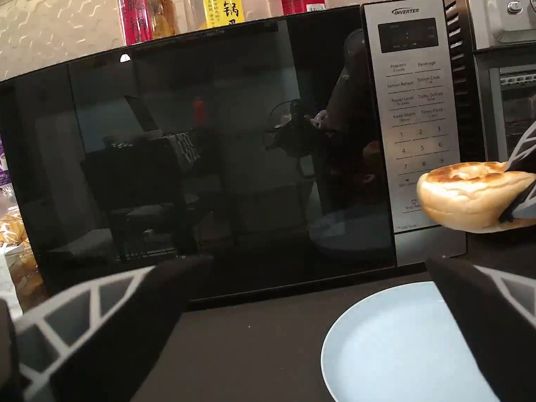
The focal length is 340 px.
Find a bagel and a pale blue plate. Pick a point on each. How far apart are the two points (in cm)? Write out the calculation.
Bagel: at (465, 197), depth: about 21.6 cm
Pale blue plate: at (399, 368), depth: about 25.1 cm
Difference in the image plane: about 14.0 cm
Depth difference = 25.1 - 21.6 = 3.5 cm
Straight-line distance = sqrt(difference in the image plane^2 + depth difference^2) = sqrt(14.0^2 + 3.5^2) = 14.4 cm
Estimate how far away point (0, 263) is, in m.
0.339
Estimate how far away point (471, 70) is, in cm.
38.7
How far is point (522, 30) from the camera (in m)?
0.356
